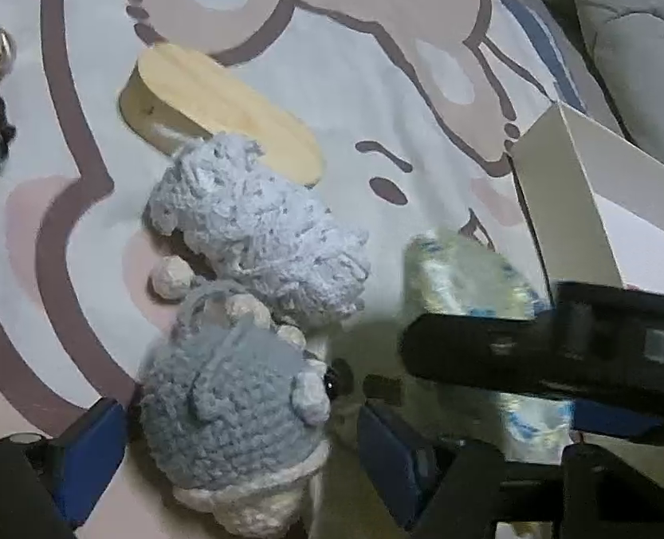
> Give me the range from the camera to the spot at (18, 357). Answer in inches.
6 inches, roughly.
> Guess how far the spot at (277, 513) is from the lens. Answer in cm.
15 centimetres, roughly.
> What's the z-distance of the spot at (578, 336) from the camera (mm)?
Estimated at 112 millimetres.
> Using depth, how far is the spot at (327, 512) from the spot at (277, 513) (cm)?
Approximately 4 centimetres.
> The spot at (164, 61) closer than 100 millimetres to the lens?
No.
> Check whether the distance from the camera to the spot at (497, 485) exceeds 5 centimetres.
Yes.
